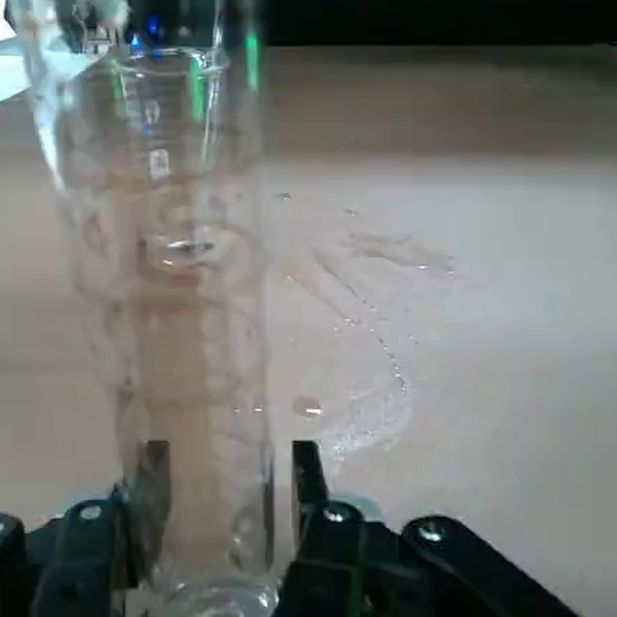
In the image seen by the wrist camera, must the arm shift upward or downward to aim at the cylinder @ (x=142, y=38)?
Up.
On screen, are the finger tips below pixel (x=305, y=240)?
Yes.
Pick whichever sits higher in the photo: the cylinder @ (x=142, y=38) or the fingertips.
The cylinder @ (x=142, y=38).
